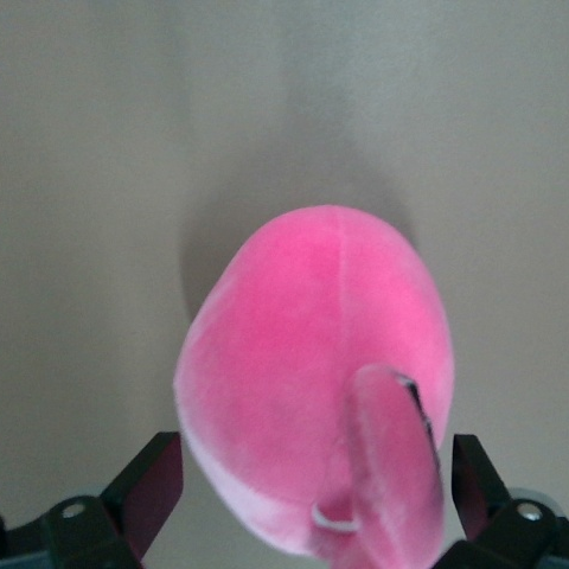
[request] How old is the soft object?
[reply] I can't tell its age from the photo.
[request] Fingertips to the pink toy near (320,344): how far (millimeters)? Leave out the unit.
[reply] 48
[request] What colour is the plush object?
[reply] Pink
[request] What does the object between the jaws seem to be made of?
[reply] Soft plush fabric
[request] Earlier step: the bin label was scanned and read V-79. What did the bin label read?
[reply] V-79
